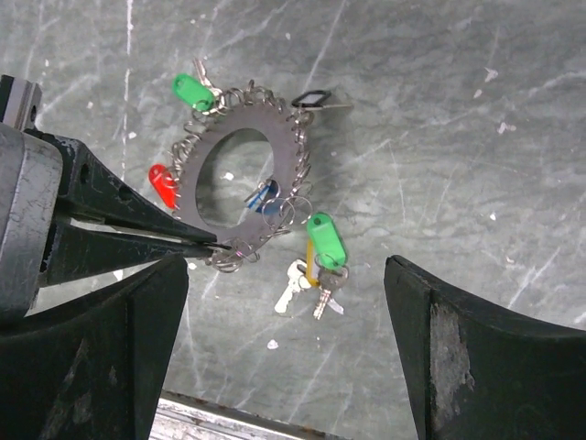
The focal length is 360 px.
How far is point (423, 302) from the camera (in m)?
0.104
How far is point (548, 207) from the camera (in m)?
0.267
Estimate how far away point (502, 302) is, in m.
0.280
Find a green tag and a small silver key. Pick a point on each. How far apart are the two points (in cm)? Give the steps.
Green tag: pixel (189, 91), depth ≈ 32.2 cm
Small silver key: pixel (330, 280), depth ≈ 30.8 cm
Gap across the image ≈ 20.8 cm
Depth gap = 32.2 - 30.8 = 1.4 cm
Total distance = √(gap across the image² + depth gap²) = √(20.8² + 1.4²) = 20.8 cm
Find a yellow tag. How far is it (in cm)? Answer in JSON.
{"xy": [312, 270], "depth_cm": 31.2}
